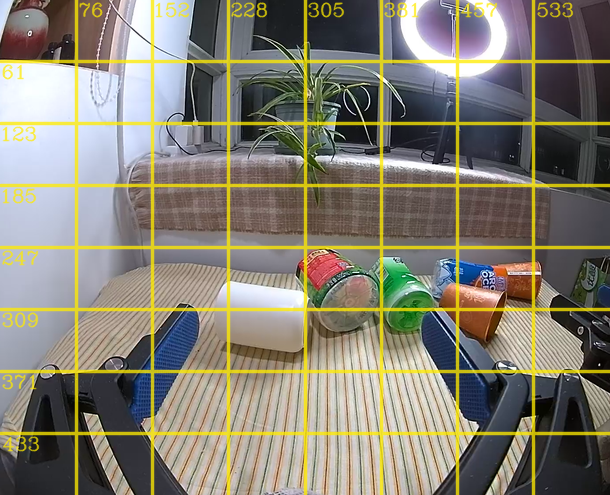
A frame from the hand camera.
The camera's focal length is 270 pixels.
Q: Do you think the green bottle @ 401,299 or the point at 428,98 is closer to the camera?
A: The green bottle @ 401,299.
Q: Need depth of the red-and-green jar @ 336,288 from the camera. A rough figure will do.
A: 30 centimetres.
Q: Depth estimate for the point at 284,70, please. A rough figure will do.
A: 99 centimetres.
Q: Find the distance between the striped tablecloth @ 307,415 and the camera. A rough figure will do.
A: 21 centimetres.
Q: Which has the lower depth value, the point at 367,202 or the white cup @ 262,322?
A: The white cup @ 262,322.
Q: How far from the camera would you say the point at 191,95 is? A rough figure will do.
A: 70 centimetres.
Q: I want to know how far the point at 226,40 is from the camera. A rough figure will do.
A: 89 centimetres.
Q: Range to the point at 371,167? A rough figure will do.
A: 43 centimetres.
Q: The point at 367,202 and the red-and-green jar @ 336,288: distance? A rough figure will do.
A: 21 centimetres.
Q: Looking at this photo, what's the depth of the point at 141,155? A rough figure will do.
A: 48 centimetres.
